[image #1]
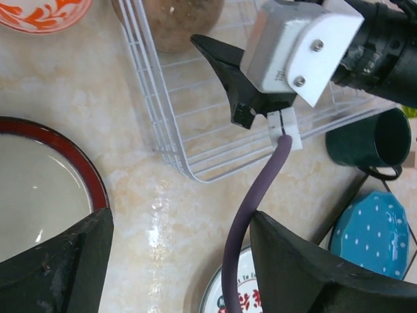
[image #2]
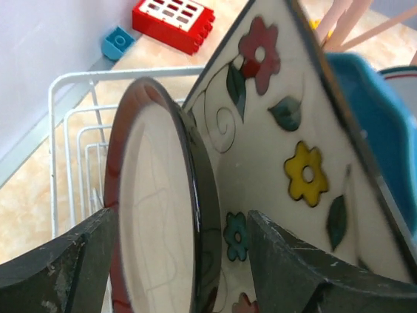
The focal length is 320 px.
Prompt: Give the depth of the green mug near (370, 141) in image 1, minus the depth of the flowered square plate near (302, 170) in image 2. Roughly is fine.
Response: 273mm

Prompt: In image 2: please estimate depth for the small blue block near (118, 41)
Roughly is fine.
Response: 436mm

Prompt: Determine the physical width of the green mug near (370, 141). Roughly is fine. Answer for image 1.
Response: 73mm

